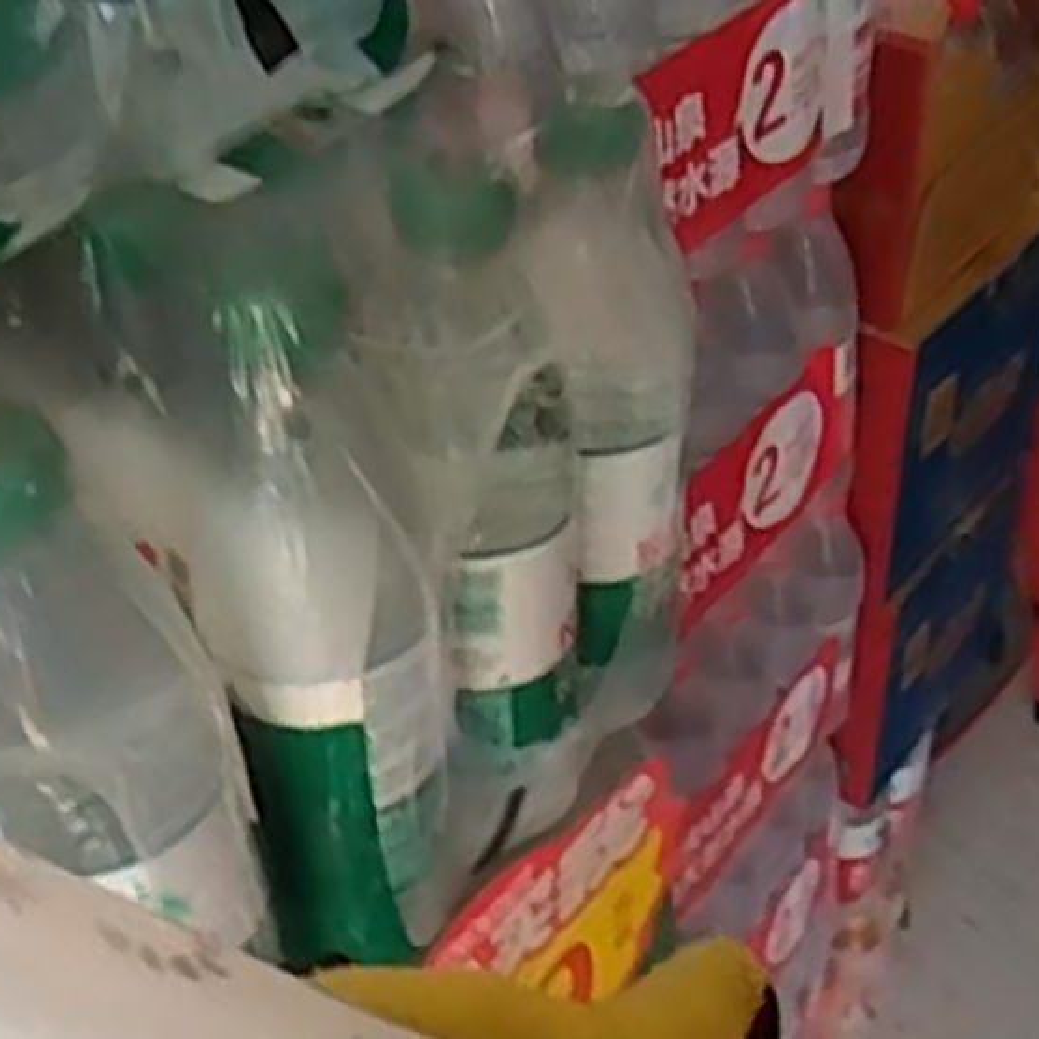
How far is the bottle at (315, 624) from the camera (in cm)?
39.1
